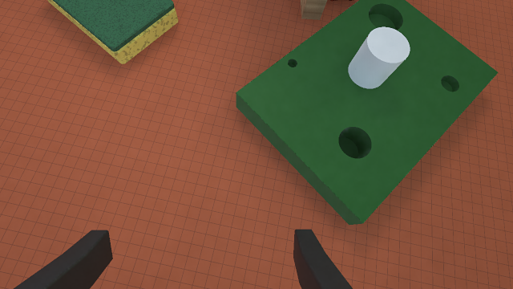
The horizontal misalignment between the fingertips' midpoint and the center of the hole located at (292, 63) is 15.4 cm.
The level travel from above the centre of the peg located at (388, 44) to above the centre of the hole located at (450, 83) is 7.4 cm.
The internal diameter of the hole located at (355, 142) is 2.6 cm.
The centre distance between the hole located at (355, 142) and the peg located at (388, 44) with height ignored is 6.7 cm.
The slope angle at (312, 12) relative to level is 90°.
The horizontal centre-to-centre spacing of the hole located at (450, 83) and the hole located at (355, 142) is 10.8 cm.
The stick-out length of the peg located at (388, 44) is 3.5 cm.
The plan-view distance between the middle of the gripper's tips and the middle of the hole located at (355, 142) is 12.7 cm.
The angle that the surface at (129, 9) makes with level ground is 0°.
